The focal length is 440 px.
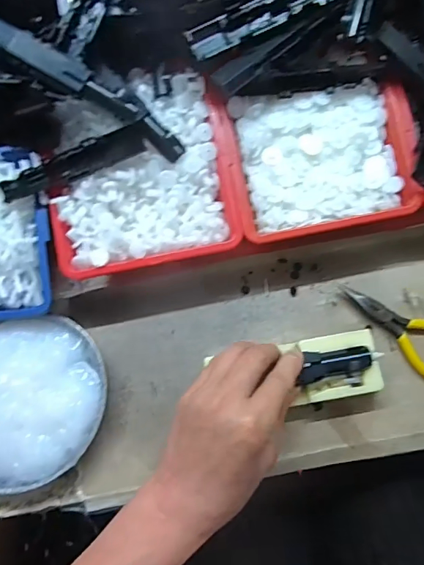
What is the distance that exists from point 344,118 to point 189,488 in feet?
1.001

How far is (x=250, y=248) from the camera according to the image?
0.404 m

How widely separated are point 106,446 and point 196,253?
17.4cm

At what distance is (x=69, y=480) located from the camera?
360 mm

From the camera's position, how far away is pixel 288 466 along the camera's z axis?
348mm

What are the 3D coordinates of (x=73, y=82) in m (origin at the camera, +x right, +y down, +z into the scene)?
(-0.095, -0.138, 0.309)

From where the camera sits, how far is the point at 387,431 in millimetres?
340

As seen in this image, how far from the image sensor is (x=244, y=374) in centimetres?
28.8

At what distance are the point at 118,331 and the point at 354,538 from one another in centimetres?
27.9

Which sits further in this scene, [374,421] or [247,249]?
[247,249]

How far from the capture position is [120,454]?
0.363 metres

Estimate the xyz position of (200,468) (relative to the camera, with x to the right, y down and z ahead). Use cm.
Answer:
(-0.7, 11.3, 26.9)

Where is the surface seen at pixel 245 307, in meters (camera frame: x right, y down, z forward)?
(0.030, 0.022, 0.383)

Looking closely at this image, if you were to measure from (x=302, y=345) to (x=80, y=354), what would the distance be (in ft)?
0.593

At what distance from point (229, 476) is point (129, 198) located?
0.718 feet

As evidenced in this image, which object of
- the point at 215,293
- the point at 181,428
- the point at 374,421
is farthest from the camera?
the point at 215,293

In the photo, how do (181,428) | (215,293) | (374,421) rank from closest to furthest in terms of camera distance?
(181,428), (374,421), (215,293)

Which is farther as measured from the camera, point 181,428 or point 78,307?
point 78,307

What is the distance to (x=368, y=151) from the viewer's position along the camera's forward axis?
1.181 feet

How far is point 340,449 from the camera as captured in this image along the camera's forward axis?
1.123 ft

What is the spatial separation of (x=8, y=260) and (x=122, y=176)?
0.372ft

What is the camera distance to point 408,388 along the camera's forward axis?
1.150 feet

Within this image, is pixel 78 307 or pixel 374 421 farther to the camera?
pixel 78 307
